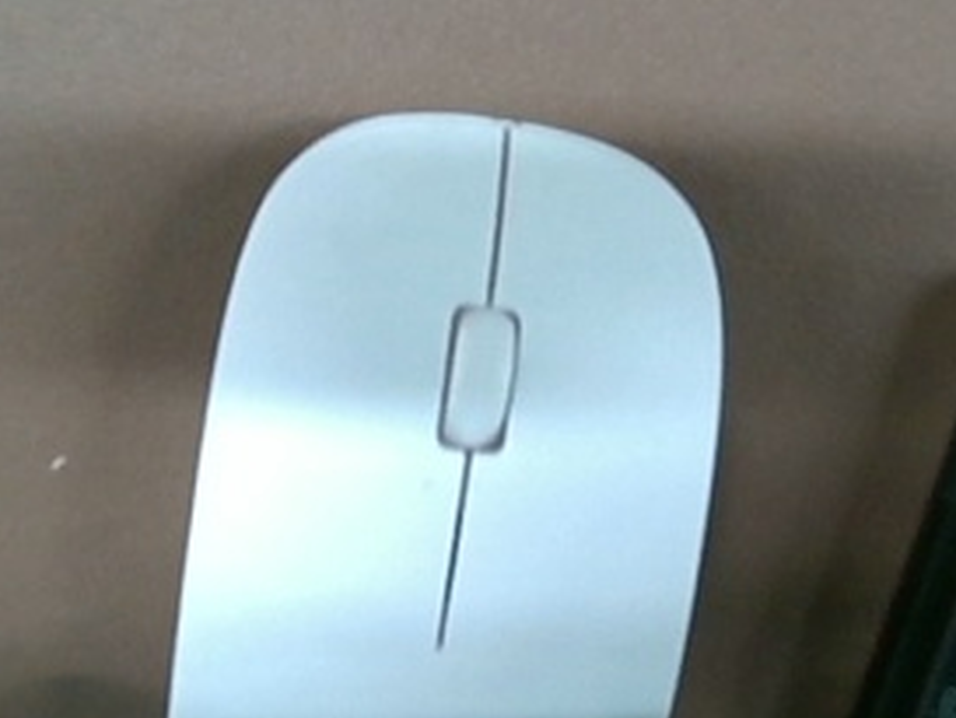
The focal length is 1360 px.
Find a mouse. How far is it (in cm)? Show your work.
Position in the image: (446, 544)
Edge pixels: (190, 515), (693, 584)
Apparent size = √((693 - 190)² + (584 - 515)²) = 508 px
True size ≈ 6.0 cm
Depth = focal length · true size / apparent size = 1360 · 6.0 / 508 = 16.1 cm
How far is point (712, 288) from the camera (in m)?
0.159
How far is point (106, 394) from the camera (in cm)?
16.7
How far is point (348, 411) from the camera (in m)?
0.154
